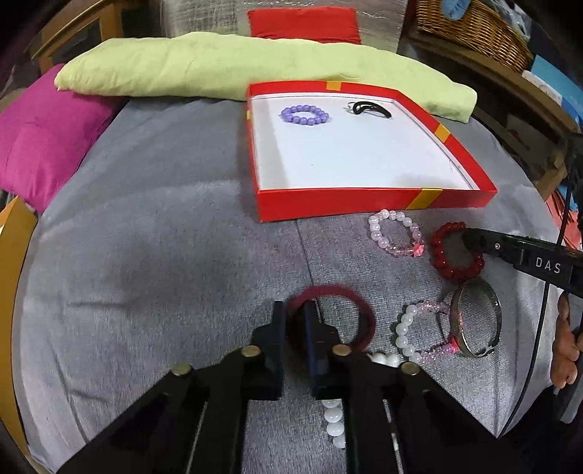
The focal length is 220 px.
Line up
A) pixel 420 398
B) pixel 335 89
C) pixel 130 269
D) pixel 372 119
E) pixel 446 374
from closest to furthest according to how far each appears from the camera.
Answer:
pixel 420 398, pixel 446 374, pixel 130 269, pixel 372 119, pixel 335 89

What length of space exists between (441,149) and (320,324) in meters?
0.303

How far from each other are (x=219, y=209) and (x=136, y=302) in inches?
3.75

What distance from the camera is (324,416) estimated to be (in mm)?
94

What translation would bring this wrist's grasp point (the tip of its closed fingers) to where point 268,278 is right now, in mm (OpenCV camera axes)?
(-14, -17, 9)

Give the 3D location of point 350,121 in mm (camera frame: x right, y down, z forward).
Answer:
(78, -169, 251)

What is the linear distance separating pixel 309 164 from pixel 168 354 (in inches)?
7.41

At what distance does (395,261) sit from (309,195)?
7.7 centimetres

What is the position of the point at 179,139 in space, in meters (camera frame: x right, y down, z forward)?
(-0.140, -0.139, 0.230)

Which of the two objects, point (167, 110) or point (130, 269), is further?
point (167, 110)

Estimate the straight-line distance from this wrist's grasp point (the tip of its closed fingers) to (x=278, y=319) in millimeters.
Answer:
27

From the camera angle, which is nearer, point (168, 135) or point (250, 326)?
point (250, 326)

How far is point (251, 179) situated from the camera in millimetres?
190

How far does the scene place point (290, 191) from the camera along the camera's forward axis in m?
0.140

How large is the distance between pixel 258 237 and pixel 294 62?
1.048 ft

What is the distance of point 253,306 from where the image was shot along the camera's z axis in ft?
0.423

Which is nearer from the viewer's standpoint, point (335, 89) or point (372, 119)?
point (372, 119)

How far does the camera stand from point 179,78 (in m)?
0.229

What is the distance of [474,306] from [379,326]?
91 millimetres

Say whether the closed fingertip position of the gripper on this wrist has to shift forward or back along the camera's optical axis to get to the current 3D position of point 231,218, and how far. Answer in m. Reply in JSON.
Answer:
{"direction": "forward", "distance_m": 0.034}

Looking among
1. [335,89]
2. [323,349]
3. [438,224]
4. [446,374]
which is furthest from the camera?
[335,89]

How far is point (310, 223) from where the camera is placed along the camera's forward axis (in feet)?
0.543

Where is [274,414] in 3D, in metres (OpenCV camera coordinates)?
(-0.009, 0.088, 0.097)

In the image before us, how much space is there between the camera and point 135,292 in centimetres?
12.7

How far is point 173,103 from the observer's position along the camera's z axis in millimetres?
284

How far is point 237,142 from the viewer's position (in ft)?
0.734

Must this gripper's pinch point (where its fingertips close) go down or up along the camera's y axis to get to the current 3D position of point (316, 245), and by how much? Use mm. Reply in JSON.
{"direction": "up", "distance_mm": 38}
